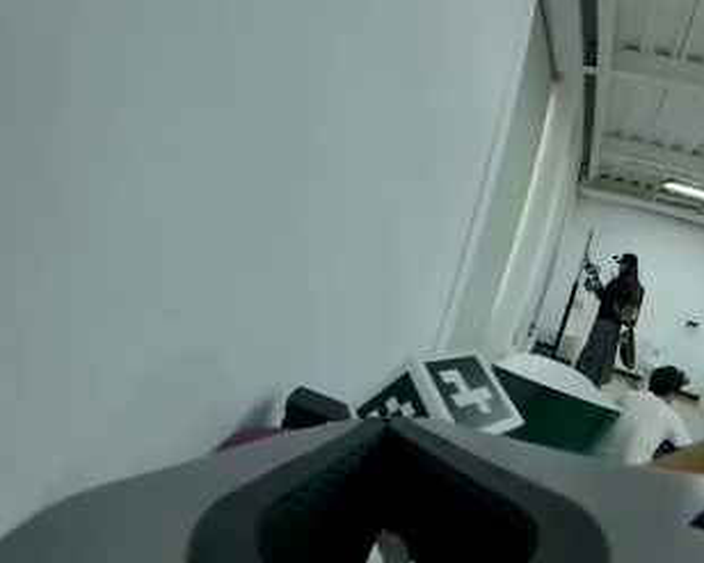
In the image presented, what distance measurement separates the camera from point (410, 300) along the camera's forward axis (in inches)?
25.29

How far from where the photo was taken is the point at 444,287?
0.767 metres

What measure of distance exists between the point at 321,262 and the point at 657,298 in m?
6.140

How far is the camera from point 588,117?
3251mm

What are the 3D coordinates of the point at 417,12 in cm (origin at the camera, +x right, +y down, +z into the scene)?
(8.6, -37.9, 39.9)

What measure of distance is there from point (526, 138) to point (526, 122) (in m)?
0.115

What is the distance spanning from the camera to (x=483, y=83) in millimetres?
639

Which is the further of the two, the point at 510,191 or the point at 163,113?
the point at 510,191

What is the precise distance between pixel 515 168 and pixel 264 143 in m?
2.123

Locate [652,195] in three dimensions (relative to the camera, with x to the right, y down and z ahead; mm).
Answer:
(4689, -1285, 4155)

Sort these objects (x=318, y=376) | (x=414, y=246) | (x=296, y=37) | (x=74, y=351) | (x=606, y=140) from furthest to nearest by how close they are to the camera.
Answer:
1. (x=606, y=140)
2. (x=414, y=246)
3. (x=318, y=376)
4. (x=296, y=37)
5. (x=74, y=351)

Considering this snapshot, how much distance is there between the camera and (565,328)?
4186 millimetres

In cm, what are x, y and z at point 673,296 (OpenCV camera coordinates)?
(501.0, 32.8, 413.7)

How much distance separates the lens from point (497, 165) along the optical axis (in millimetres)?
839

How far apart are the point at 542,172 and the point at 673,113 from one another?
223.1 cm

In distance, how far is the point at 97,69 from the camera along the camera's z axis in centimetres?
16.7

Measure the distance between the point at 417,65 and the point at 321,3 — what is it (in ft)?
0.678

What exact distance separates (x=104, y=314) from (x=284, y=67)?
25.3 cm

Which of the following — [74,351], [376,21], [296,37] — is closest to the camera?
[74,351]

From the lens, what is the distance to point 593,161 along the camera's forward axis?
159.63 inches

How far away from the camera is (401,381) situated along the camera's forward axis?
222mm

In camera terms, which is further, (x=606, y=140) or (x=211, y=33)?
(x=606, y=140)

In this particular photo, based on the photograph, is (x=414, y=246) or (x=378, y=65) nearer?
(x=378, y=65)
